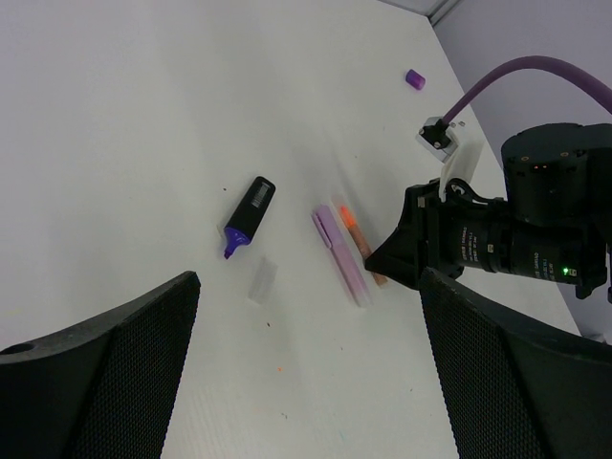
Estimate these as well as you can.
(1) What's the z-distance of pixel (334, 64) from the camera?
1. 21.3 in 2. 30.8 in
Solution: 1. 21.3 in
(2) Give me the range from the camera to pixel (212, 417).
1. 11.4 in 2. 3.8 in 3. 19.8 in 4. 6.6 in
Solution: 1. 11.4 in
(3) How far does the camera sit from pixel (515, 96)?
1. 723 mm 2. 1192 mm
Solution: 1. 723 mm
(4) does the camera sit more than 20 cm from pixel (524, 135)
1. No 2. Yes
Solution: 2. Yes
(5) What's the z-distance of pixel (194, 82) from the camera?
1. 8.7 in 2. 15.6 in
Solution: 2. 15.6 in
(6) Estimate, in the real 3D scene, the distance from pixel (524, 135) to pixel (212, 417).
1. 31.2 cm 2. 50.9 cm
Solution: 1. 31.2 cm
